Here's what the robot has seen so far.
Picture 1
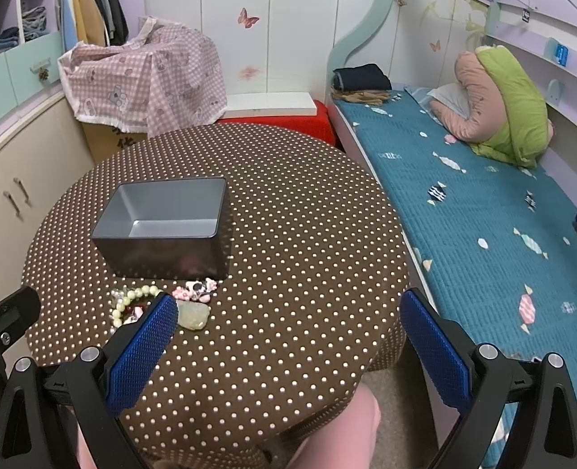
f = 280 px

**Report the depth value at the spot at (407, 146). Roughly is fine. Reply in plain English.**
Measured from the camera, the spot at (407, 146) is 1105mm away.

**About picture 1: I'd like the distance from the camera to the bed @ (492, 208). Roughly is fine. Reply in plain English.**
Relative to the camera, the bed @ (492, 208) sits at a depth of 832mm.

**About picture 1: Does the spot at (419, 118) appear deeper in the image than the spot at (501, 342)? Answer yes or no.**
Yes

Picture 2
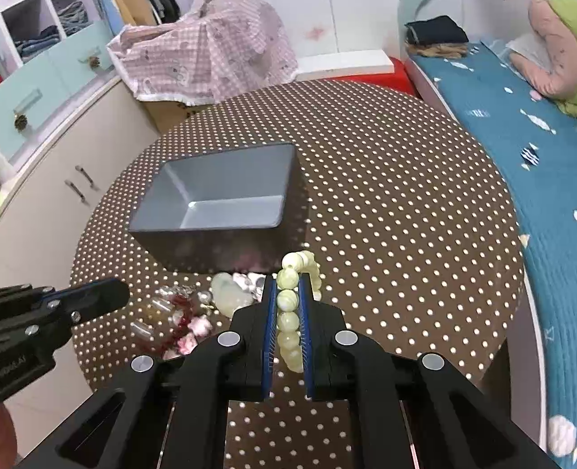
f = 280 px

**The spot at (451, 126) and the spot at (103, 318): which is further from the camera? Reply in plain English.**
Comparing the spot at (103, 318) and the spot at (451, 126), the more distant object is the spot at (451, 126).

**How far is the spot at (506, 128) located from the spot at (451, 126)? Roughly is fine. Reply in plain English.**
The 3D distance between the spot at (506, 128) and the spot at (451, 126) comes to 676mm.

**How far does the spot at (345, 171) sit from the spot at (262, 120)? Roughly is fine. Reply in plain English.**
The actual distance between the spot at (262, 120) and the spot at (345, 171) is close to 184mm.

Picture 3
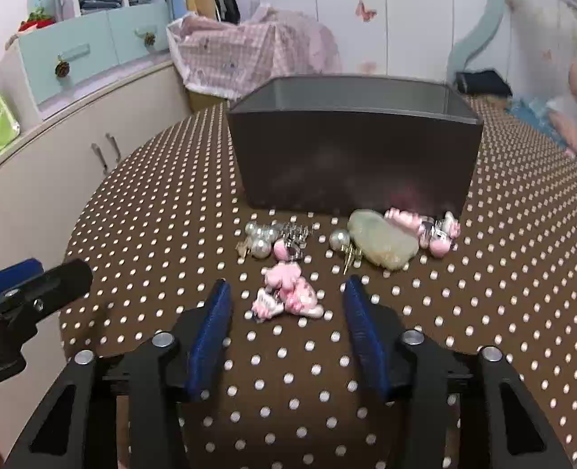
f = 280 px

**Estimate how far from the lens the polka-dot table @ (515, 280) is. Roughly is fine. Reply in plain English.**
Seen from the camera, the polka-dot table @ (515, 280) lies at a depth of 115mm.

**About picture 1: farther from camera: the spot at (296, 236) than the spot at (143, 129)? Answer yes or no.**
No

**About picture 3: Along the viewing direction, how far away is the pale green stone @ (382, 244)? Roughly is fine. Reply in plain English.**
From the lens, the pale green stone @ (382, 244) is about 138mm away.

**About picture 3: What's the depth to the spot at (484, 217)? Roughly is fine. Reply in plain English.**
The image puts the spot at (484, 217) at a depth of 154mm.

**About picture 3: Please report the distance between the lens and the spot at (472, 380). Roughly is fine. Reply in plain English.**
From where the picture was taken, the spot at (472, 380) is about 59mm away.

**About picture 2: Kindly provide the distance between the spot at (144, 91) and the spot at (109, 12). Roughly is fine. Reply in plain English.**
Measured point to point, the spot at (144, 91) and the spot at (109, 12) are 488mm apart.

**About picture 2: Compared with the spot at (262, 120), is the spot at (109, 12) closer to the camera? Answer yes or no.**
No

